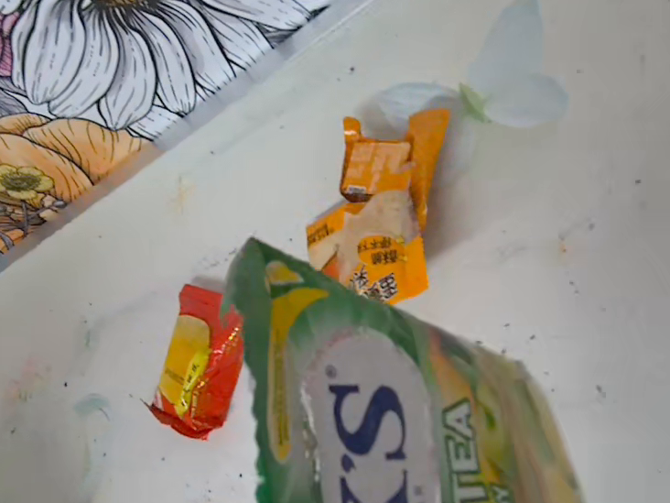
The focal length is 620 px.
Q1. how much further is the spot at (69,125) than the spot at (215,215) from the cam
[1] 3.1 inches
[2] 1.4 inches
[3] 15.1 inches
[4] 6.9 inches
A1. 1

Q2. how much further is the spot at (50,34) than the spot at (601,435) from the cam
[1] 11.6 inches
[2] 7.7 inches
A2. 2

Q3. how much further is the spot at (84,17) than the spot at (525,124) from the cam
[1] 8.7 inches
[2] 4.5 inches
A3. 2

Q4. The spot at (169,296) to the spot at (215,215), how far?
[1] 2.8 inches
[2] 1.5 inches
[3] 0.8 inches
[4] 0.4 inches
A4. 1

